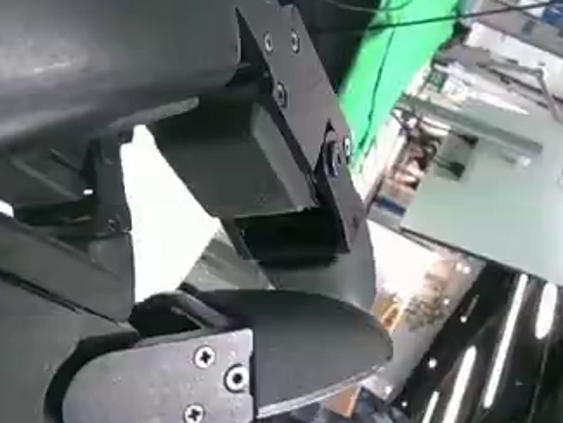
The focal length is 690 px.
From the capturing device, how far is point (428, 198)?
152.6 centimetres

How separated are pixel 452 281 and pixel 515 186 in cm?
499.6

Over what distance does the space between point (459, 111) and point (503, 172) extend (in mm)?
185

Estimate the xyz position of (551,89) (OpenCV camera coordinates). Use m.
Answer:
(2.373, -1.070, 6.189)

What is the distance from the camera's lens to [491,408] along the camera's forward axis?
5291 mm

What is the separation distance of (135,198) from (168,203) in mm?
92

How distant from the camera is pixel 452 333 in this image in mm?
6387

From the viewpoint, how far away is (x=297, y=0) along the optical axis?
914mm

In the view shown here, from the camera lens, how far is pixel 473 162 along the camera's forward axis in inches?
62.75

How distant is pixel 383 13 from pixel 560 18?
5.931 metres

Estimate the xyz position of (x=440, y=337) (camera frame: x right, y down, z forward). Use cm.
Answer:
(150.3, 119.8, 645.9)

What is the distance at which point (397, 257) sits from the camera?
6.386 meters

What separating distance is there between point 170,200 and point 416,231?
87.5cm

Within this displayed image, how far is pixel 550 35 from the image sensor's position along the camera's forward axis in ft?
20.231

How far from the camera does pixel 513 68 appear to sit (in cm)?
586.4

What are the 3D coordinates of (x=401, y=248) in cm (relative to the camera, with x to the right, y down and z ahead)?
(110.1, 35.4, 638.1)

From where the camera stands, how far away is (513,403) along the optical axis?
5.314 meters
